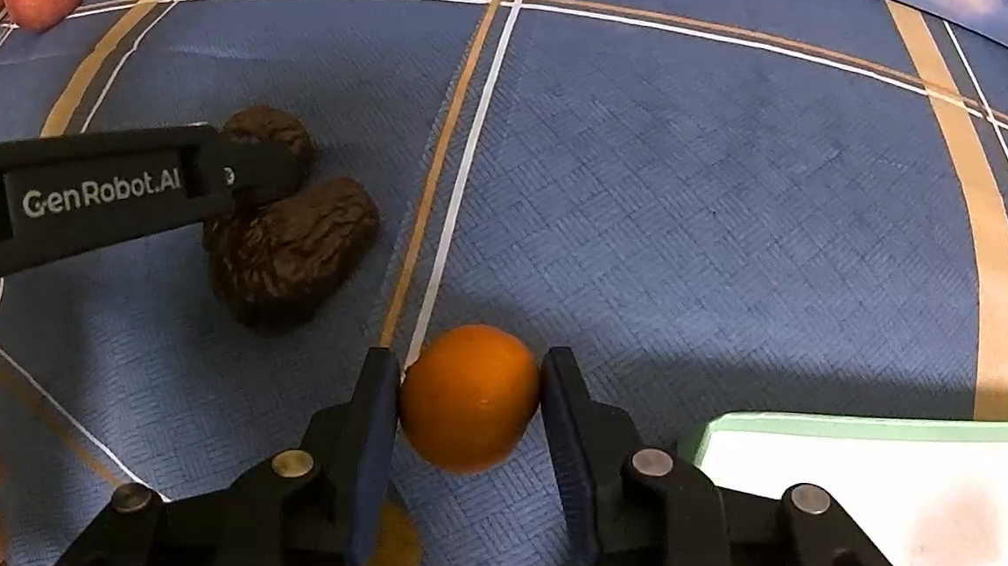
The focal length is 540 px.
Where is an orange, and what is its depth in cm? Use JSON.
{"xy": [468, 395], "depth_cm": 10.2}
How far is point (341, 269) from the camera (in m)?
0.159
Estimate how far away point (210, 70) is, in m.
0.222
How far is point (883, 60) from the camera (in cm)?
17.9
